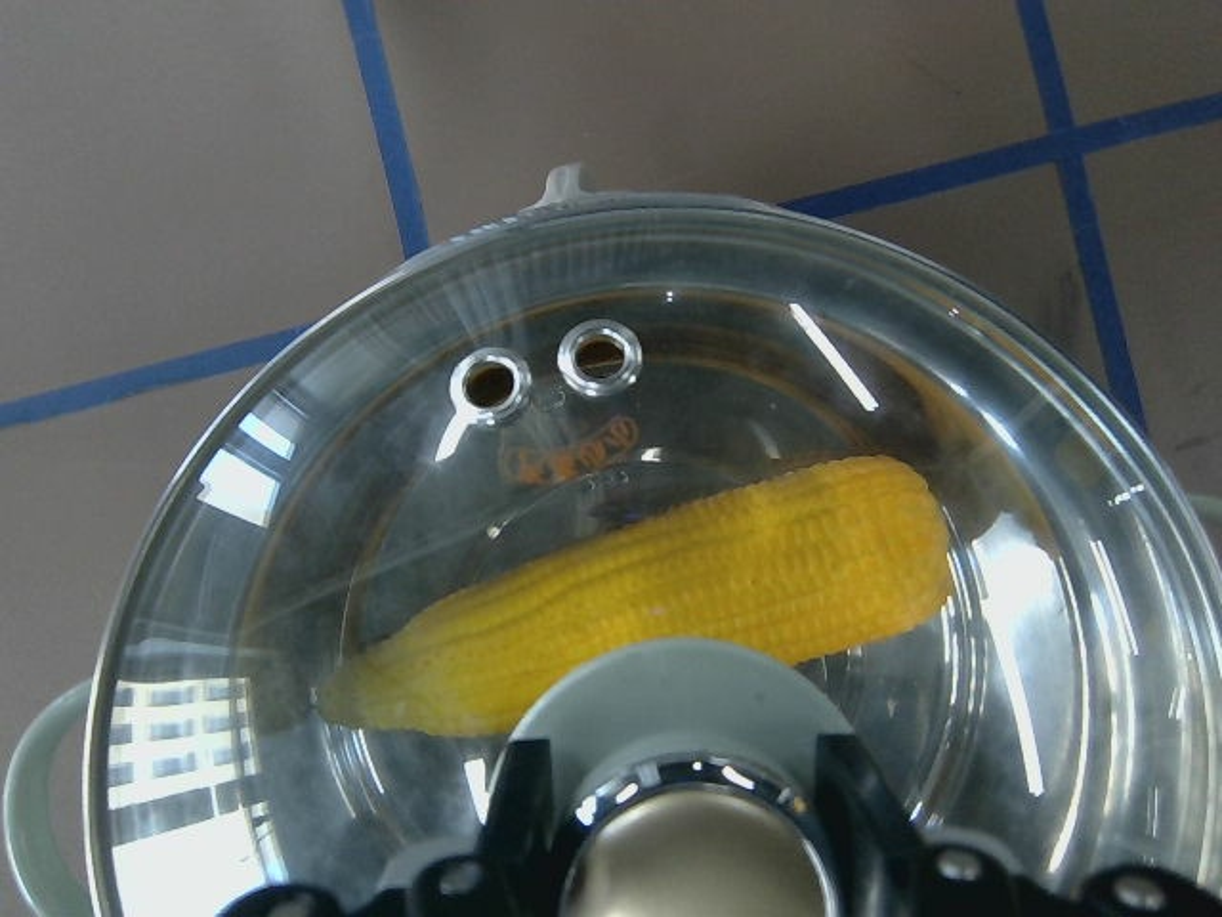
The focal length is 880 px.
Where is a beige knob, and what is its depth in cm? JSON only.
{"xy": [699, 874], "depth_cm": 12.4}
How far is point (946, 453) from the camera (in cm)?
22.0
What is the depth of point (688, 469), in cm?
24.2
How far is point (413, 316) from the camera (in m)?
0.196
